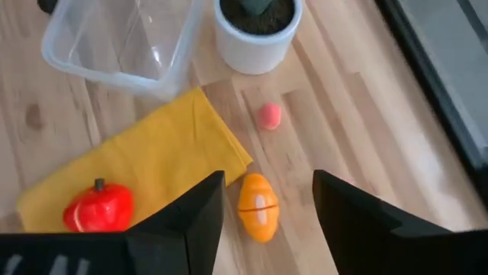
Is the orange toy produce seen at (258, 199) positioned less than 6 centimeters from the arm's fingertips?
Nope
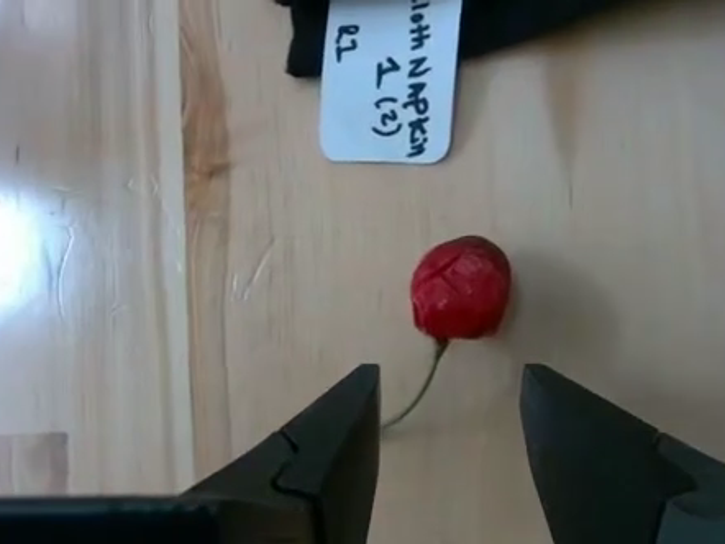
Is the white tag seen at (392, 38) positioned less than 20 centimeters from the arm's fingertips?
Yep
